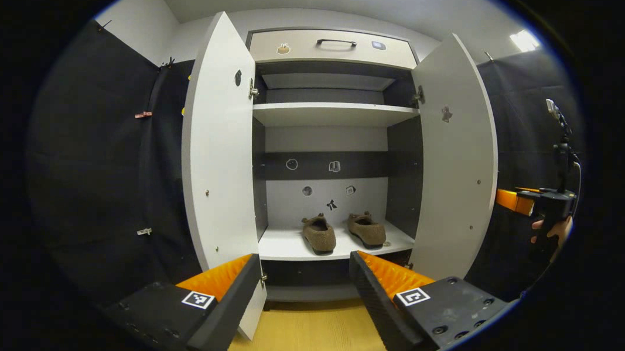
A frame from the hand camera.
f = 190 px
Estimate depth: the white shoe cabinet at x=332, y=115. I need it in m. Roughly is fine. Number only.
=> 0.56
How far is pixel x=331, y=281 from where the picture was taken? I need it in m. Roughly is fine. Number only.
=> 0.58
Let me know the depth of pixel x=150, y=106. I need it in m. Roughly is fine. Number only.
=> 0.73
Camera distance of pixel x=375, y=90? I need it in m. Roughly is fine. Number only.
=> 0.71
